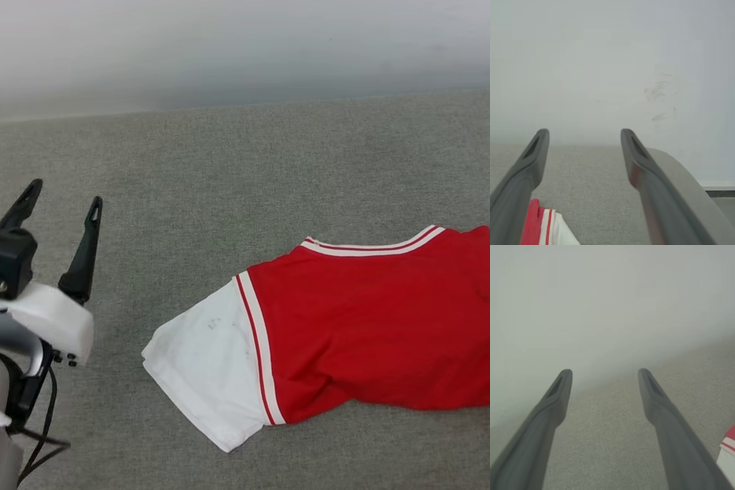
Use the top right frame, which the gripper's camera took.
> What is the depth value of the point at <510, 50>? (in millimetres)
about 502 millimetres
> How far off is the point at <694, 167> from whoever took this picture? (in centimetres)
about 77.6 centimetres
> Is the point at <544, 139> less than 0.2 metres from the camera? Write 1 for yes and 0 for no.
1
